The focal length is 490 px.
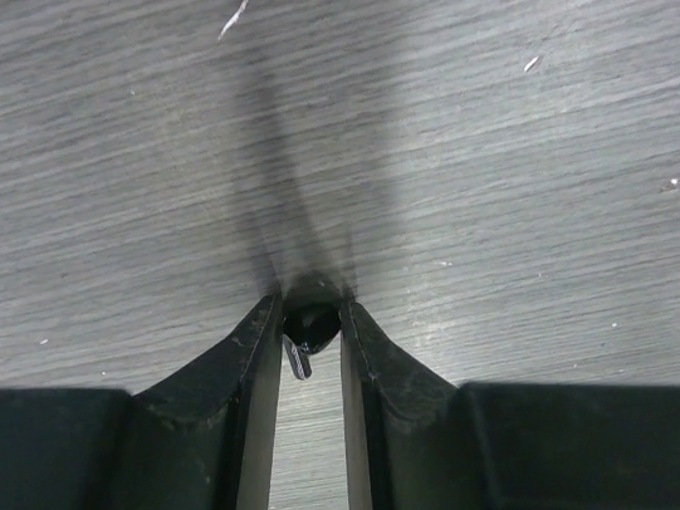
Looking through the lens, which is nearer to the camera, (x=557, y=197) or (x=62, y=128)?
(x=62, y=128)

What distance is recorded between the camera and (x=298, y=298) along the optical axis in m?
0.147

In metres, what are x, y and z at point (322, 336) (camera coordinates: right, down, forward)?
(-0.005, 0.024, 0.148)

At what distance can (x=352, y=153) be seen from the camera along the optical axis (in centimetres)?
11.8

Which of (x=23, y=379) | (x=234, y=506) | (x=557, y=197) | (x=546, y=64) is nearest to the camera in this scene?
(x=234, y=506)

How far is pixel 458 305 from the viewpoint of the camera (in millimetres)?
153

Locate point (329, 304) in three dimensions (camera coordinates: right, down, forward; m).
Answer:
(-0.003, 0.015, 0.149)

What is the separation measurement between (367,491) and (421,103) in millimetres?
81

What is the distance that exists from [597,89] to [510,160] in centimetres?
2.3

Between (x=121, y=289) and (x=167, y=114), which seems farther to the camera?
(x=121, y=289)

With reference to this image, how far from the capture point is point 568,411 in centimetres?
3.5

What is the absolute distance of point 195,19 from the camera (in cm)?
9.7

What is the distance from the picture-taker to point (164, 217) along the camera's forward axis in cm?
12.7

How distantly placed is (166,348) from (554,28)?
0.139 m

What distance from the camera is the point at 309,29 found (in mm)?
100

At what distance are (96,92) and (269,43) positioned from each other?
0.131 ft

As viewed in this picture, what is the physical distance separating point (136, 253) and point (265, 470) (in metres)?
0.068

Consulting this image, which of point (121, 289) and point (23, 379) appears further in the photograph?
point (23, 379)

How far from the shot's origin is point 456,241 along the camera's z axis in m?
0.137

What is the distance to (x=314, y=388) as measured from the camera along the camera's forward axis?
6.89 inches

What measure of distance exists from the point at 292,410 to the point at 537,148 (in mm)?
123

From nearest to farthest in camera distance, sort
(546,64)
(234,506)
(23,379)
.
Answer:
(234,506) < (546,64) < (23,379)

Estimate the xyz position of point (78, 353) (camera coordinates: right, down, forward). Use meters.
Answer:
(-0.086, 0.033, 0.158)
